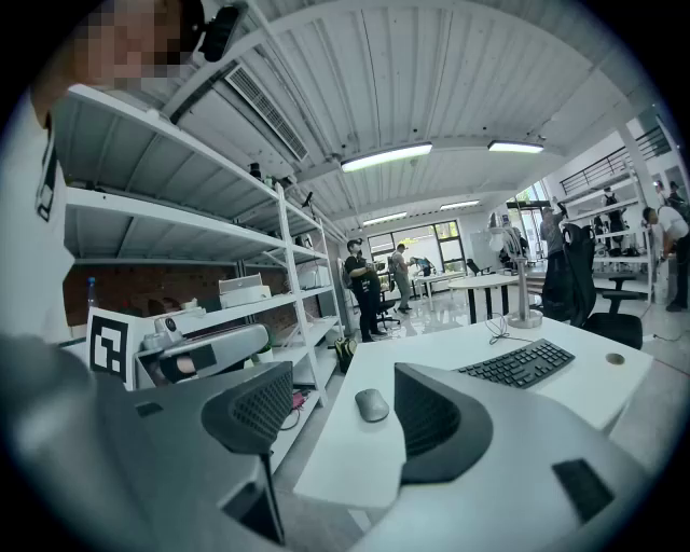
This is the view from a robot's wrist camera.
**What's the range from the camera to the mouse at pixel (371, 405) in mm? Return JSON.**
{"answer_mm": 321}

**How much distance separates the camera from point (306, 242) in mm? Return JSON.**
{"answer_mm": 1839}

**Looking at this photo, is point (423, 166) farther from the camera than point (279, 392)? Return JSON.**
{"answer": true}

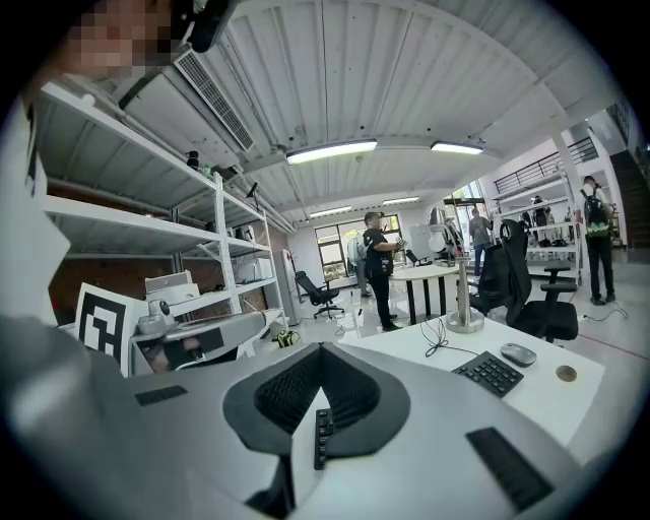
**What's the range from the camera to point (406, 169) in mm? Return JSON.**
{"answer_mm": 3021}

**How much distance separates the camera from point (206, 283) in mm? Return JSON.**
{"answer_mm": 1547}

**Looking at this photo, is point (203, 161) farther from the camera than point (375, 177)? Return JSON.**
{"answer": false}

